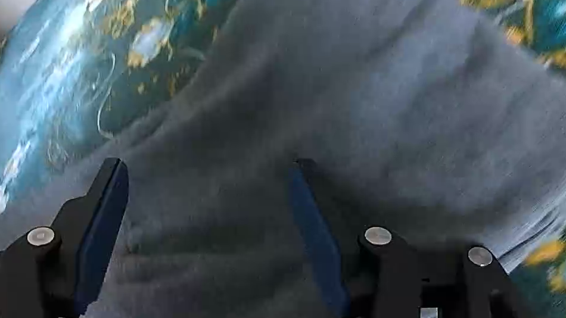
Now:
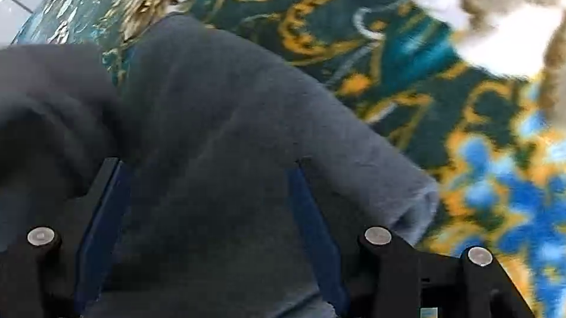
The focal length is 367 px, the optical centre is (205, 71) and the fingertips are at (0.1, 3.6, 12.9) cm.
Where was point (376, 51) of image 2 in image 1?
[527, 9]
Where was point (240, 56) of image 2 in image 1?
out of view
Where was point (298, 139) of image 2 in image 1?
[477, 75]
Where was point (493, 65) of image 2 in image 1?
out of view
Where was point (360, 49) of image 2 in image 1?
[511, 4]
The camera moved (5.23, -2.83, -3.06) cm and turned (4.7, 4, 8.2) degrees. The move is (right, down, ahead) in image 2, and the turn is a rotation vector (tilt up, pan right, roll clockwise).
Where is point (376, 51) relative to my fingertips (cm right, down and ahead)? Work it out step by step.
In image 1: (527, 9)
Lens distortion: too large to triangulate
Estimated depth ≈ 15.8 cm
Right of the camera ≈ 8.0 cm
Down from the camera ≈ -1.0 cm
From the fingertips = (right, down, depth) − fingertips = (8.0, -1.0, 15.8) − (0.1, 3.6, 12.9) = (7.9, -4.6, 2.9) cm
If I closed now, would that point be between the fingertips? no
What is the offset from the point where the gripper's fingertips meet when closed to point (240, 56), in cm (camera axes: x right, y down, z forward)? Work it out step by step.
In image 1: out of view, so can't triangulate
Estimated depth ≈ 17.3 cm
Right of the camera = (x − centre x) × depth / focal length = (240 − 205) × 17.3 / 367 = 1.6 cm
Down from the camera = (y − centre y) × depth / focal length = (56 − 71) × 17.3 / 367 = -0.7 cm
From the fingertips = (right, down, depth) − fingertips = (1.6, -0.7, 17.3) − (0.1, 3.6, 12.9) = (1.5, -4.3, 4.4) cm
If I closed now, would that point be between the fingertips? no
